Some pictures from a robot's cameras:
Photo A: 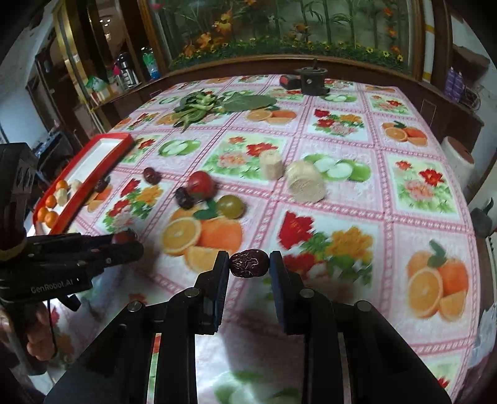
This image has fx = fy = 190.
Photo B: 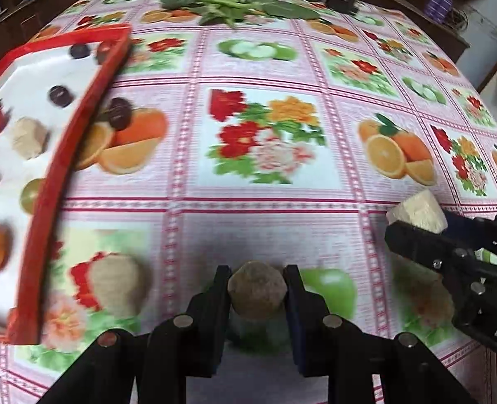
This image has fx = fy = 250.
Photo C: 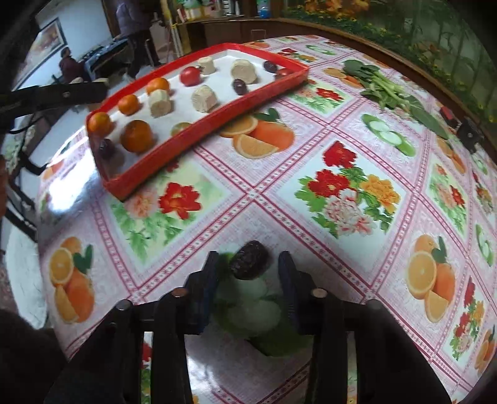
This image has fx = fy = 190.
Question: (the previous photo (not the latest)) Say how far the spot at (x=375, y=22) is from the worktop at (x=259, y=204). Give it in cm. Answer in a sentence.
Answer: The distance separating the spot at (x=375, y=22) and the worktop at (x=259, y=204) is roughly 50.4 cm.

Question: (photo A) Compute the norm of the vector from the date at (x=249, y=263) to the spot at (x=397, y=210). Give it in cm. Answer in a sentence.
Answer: A straight line from the date at (x=249, y=263) to the spot at (x=397, y=210) would be 16.2 cm long.

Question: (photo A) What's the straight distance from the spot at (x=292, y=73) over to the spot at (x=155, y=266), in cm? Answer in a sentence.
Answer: The direct distance between the spot at (x=292, y=73) and the spot at (x=155, y=266) works out to 120.9 cm.

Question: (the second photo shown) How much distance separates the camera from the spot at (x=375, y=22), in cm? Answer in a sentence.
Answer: Along the camera's viewing axis, the spot at (x=375, y=22) is 37.7 cm out.

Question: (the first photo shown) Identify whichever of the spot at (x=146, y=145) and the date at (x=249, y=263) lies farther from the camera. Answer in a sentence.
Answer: Of the spot at (x=146, y=145) and the date at (x=249, y=263), the more distant from the viewpoint is the spot at (x=146, y=145).

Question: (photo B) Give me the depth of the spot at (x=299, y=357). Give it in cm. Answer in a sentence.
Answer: The distance from the camera to the spot at (x=299, y=357) comes out to 7.0 cm.

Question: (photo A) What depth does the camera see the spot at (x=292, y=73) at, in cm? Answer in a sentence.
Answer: Relative to the camera, the spot at (x=292, y=73) sits at a depth of 92.3 cm.

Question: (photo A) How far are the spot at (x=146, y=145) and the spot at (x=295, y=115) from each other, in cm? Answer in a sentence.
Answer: From the spot at (x=146, y=145) to the spot at (x=295, y=115) it is 28.8 cm.

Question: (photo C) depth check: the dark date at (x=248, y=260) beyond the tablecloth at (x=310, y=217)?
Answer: no

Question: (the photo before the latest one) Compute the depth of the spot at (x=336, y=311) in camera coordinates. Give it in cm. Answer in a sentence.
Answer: The distance between the lens and the spot at (x=336, y=311) is 12.6 cm.

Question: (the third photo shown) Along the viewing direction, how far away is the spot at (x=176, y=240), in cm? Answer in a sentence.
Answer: The camera sees the spot at (x=176, y=240) at a depth of 13.7 cm.

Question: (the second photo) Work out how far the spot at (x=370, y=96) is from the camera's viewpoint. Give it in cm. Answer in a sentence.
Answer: The spot at (x=370, y=96) is at a depth of 22.7 cm.

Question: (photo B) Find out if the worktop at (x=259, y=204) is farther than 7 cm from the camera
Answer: yes

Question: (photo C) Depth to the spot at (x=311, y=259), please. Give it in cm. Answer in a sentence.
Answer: From the lens, the spot at (x=311, y=259) is about 12.5 cm away.

